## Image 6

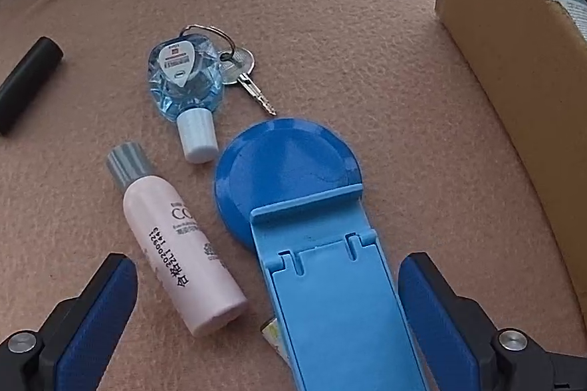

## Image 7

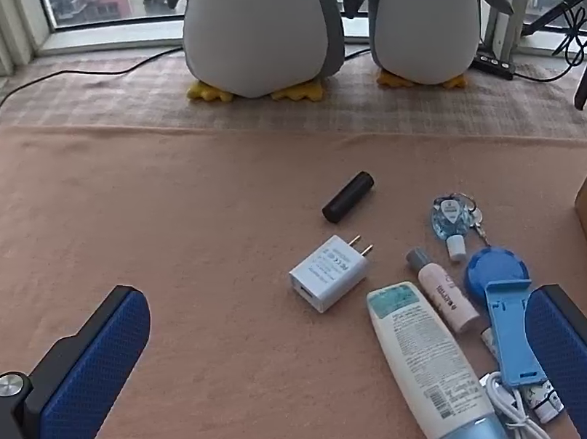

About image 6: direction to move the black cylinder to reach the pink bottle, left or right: right
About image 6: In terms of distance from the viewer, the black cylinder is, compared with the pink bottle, farther.
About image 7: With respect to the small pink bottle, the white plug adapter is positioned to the left in the frame.
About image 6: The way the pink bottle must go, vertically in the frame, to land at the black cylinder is up.
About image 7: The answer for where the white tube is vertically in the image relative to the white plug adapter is down.
